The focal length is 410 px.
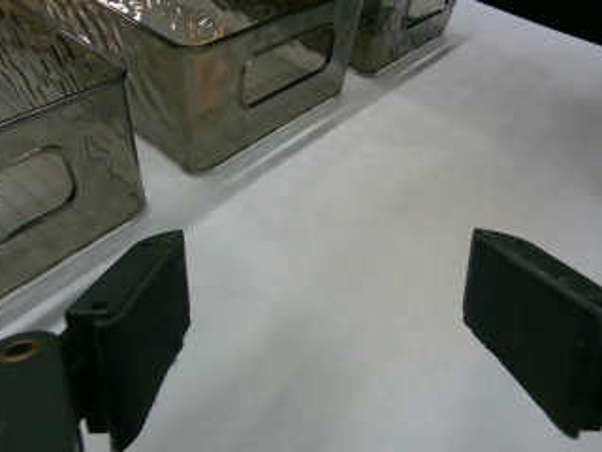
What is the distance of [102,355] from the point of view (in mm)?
64

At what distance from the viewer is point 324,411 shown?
159 mm

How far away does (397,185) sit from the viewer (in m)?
0.254

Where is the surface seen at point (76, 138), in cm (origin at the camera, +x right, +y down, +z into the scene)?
(-8.6, -3.3, 15.4)

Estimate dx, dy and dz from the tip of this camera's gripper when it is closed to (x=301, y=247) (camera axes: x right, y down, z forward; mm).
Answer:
(-7, 4, 98)

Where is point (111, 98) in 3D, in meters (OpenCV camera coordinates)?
(-0.074, -0.050, 0.158)

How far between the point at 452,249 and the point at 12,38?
26.4 centimetres

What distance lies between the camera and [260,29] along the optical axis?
202 mm

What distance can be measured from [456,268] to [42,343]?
0.642 ft

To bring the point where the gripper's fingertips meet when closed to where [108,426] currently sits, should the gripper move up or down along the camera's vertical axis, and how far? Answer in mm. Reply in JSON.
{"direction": "down", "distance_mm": 26}

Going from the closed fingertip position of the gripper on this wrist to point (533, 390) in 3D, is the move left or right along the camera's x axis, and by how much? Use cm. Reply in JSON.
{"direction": "right", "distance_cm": 3.7}

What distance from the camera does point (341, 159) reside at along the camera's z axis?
26.5 cm

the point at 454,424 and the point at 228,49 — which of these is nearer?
the point at 454,424

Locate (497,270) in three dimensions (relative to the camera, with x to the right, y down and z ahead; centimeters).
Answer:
(4.2, 0.9, 8.7)

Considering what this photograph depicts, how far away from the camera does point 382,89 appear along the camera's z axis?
33.2 cm

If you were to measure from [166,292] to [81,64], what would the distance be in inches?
5.82

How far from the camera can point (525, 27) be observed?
0.468 metres

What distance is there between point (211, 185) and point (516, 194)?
0.633ft

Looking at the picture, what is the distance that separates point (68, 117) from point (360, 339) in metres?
0.147

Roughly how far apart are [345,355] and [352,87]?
0.739ft

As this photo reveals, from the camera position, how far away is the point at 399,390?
169 mm

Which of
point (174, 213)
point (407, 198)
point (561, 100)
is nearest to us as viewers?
point (174, 213)

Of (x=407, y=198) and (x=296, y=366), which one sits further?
(x=407, y=198)

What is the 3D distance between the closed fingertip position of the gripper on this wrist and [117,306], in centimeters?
6.1

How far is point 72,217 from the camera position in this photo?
0.571 ft

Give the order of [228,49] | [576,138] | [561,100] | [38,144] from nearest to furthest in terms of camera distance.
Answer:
[38,144] < [228,49] < [576,138] < [561,100]

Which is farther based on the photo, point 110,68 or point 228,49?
point 228,49
